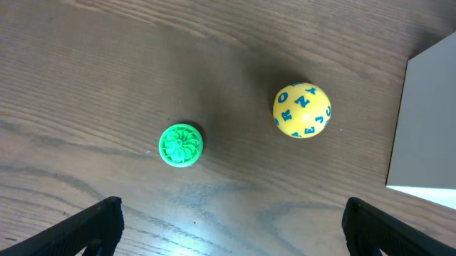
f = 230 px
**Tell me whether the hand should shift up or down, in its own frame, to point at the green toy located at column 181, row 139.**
Down.

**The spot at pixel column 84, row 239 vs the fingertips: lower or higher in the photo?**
Lower.

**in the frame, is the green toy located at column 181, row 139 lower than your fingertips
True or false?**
False.

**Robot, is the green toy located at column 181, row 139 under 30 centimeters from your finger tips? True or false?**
True.

